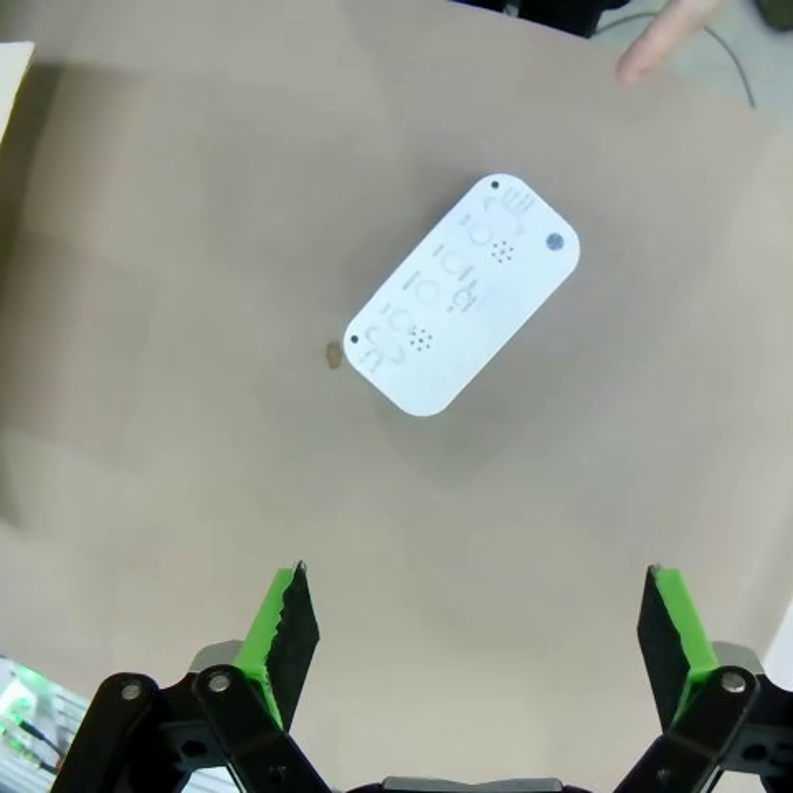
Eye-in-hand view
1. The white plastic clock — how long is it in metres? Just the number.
0.134
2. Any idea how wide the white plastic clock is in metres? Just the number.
0.069
